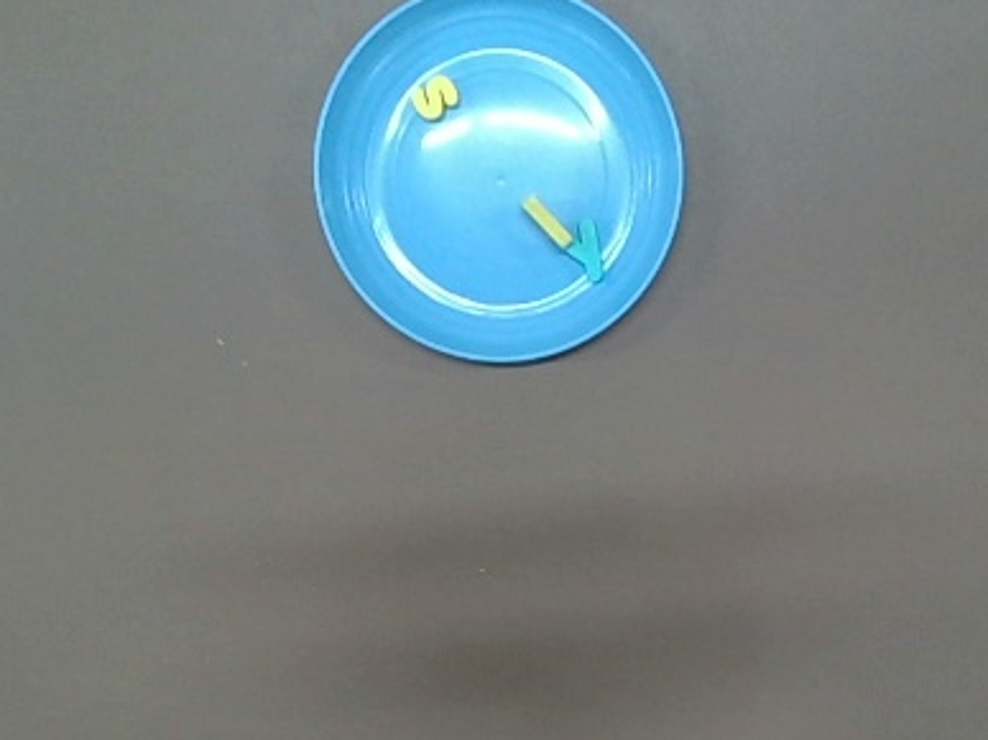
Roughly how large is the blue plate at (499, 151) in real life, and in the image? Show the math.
Actual size ~ 19.9 cm
Edge pixels: (365, 37), (632, 304)
Size in the image = sqrt((632 - 365)**2 + (304 - 37)**2) = 378 px
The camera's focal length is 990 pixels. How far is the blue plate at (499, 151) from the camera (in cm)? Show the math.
Depth = focal length * actual size / size in the image = 990 * 19.9 / 378 = 52.1 cm
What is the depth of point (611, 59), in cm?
52.3
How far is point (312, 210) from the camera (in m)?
0.557
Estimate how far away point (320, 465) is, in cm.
58.9
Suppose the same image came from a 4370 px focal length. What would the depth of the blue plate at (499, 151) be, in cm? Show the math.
Depth = focal length * actual size / size in the image = 4370 * 19.9 / 378 = 230.1 cm
